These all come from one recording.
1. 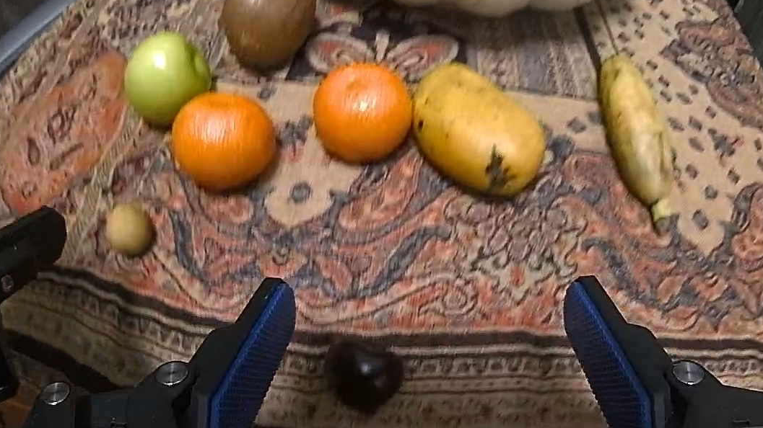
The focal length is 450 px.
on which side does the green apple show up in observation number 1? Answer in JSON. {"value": "left"}
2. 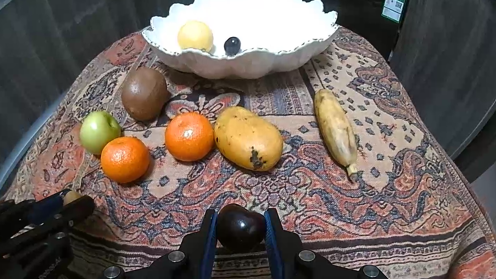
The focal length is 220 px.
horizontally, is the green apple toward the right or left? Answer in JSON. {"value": "left"}
